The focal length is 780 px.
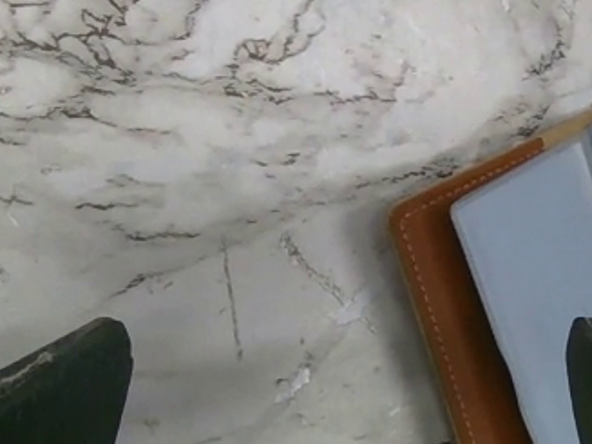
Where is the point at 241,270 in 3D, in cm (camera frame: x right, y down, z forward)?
(-1.3, 1.3, 20.6)

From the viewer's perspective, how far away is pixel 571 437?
21.0 cm

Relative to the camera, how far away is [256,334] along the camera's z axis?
0.208 meters

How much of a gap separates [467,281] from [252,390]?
6.4cm

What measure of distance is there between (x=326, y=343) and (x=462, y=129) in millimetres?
72

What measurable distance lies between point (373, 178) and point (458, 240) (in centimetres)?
3.0

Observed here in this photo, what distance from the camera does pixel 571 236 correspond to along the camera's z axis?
220 millimetres

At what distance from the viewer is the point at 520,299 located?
0.208 metres

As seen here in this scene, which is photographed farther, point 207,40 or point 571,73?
point 571,73

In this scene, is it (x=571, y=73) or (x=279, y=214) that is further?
(x=571, y=73)

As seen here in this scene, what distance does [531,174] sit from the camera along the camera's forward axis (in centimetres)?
21.4

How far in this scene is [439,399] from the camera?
22.4 centimetres

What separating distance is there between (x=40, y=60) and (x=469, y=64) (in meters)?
0.113

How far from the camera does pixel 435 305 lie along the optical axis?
202 millimetres

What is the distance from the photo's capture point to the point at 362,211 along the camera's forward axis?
8.46 inches

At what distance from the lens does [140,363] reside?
20.0 centimetres

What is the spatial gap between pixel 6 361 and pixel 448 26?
144mm

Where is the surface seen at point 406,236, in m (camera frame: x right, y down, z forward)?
(0.029, 0.004, 0.205)

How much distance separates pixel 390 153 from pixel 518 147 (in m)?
0.037

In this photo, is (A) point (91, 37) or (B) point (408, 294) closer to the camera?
(A) point (91, 37)

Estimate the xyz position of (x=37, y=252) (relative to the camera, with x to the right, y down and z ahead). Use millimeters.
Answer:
(-60, 7, 192)
